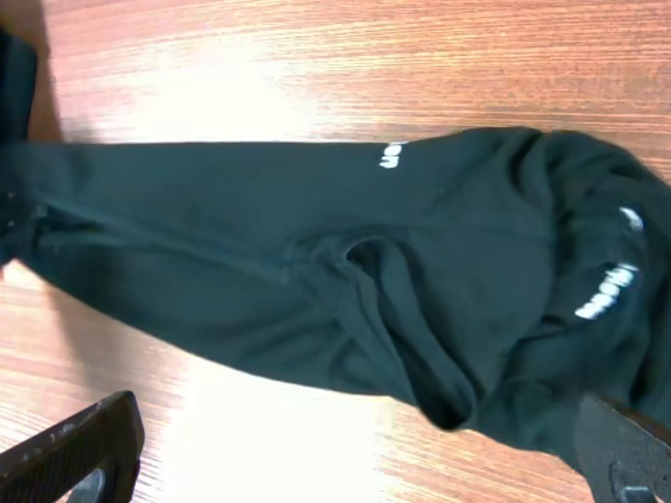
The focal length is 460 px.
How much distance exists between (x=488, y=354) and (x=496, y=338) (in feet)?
0.04

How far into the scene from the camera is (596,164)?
26.0 cm

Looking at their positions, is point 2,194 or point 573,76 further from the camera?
point 2,194

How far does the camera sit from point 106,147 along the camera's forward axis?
1.441ft

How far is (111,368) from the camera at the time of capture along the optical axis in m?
0.42

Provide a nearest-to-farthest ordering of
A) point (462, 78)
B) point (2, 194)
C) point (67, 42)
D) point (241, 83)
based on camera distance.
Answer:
point (462, 78) < point (241, 83) < point (2, 194) < point (67, 42)

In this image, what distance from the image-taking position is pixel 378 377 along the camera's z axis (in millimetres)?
313

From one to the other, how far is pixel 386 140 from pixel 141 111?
0.793 feet

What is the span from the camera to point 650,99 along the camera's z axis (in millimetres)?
263

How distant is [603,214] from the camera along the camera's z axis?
0.25 metres

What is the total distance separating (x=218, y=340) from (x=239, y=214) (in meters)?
0.10

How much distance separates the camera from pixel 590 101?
277 mm

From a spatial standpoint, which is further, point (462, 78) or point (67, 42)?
point (67, 42)

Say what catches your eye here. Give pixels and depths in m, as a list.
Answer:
- shirt [345,281]: 0.322 m

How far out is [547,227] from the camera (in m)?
0.26

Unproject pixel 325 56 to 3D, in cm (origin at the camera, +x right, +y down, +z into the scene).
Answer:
(-0.8, -15.3, 35.6)

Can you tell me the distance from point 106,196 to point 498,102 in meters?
0.34

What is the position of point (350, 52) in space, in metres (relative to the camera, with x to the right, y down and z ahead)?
(0.012, -0.153, 0.348)
